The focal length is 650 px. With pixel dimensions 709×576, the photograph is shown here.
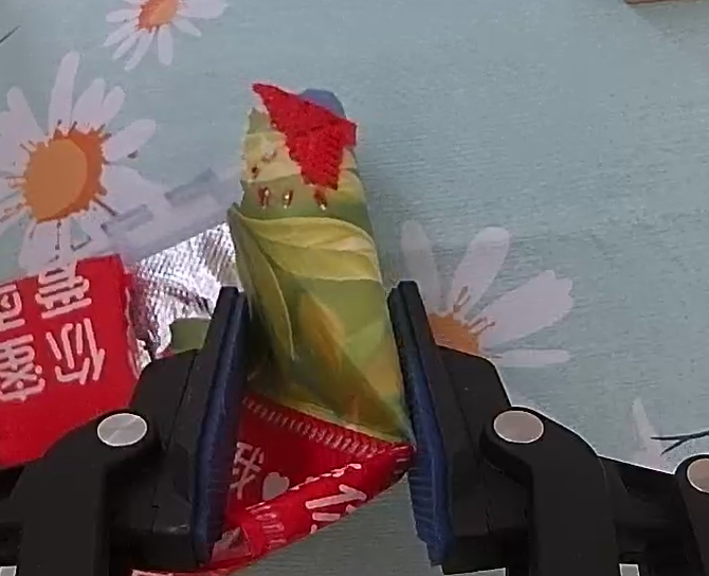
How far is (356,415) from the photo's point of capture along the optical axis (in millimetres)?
105

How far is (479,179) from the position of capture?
13.8 cm

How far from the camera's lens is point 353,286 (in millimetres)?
104

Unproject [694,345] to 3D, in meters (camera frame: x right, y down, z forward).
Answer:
(0.070, 0.015, 0.123)

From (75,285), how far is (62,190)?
3.2 cm

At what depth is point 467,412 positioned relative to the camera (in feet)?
0.30

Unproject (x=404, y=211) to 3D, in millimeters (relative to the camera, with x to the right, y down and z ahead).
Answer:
(11, -16, 140)

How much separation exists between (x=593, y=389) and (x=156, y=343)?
0.09 metres

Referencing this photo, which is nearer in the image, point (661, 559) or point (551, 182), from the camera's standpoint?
point (661, 559)

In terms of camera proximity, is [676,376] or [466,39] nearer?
[676,376]

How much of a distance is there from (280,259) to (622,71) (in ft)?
0.30

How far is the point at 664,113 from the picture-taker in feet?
0.44

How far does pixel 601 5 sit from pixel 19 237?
0.526 feet

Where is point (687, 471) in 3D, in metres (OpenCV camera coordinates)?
(0.042, 0.026, 0.074)

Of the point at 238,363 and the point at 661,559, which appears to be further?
the point at 238,363

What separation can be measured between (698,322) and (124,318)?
0.12 meters

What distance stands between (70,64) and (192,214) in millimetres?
64

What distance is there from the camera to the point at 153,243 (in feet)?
0.49

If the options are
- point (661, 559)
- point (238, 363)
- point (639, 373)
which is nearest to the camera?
point (661, 559)

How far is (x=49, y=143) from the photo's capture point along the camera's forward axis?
16.0 centimetres

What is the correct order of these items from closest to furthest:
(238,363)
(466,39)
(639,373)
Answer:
(238,363)
(639,373)
(466,39)

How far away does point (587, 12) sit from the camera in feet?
0.46

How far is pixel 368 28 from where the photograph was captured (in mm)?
150
